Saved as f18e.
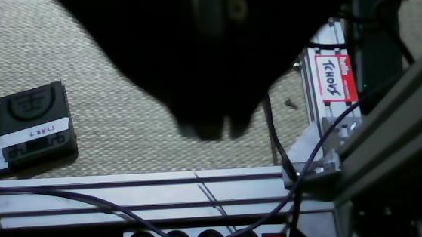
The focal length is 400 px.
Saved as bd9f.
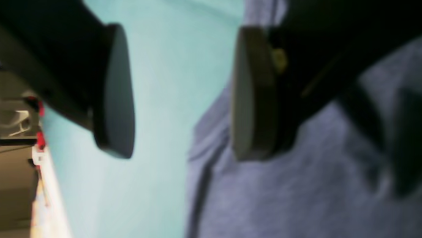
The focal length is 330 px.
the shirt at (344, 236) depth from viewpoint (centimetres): 14
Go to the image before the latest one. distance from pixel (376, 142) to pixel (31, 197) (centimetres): 40
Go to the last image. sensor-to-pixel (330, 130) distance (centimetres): 15
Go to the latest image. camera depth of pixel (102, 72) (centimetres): 8
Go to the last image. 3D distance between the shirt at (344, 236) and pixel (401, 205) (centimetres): 3
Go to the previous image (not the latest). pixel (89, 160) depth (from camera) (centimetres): 58
